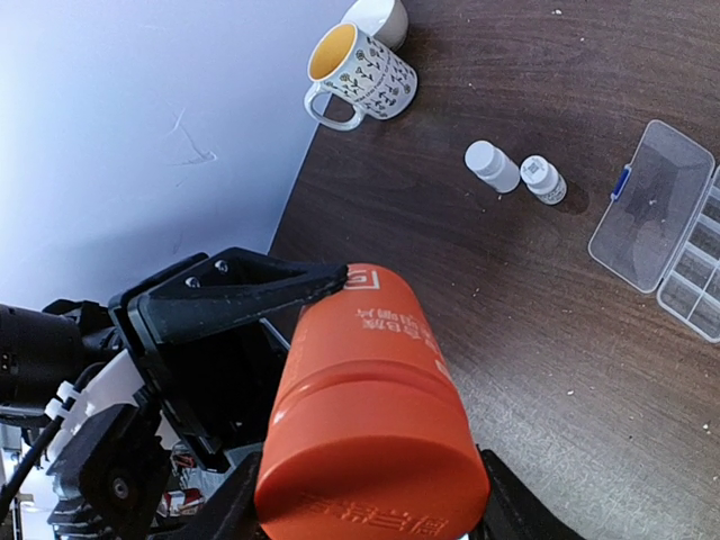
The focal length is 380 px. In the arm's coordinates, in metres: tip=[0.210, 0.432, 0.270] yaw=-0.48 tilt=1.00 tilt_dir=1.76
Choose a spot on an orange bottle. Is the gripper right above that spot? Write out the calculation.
Orange bottle: at (371, 458)
Where the gripper would land: (588, 397)
Offset right in the image: about 0.024 m (measured parallel to the ground, though from here the point appears left of the landing spot)
Offset up in the image: about 0.011 m (measured parallel to the ground, though from here the point appears below the landing spot)
Image right, in the arm's axes = (cos(yaw), sin(yaw)) = (cos(-0.48), sin(-0.48)) = (0.887, -0.462)
Image up, in the arm's axes = (-sin(yaw), cos(yaw)) = (0.462, 0.887)
Move = offset right * image right + offset up * image up = 0.024 * (0.887, -0.462) + 0.011 * (0.462, 0.887) = (0.026, -0.001) m
New position = tip + move = (0.210, 0.432) + (0.026, -0.001) = (0.236, 0.431) m
Length of the move = sqrt(0.026^2 + (-0.001)^2) = 0.026 m
Lined up (within 0.02 m)? 0.026 >= 0.02, so no
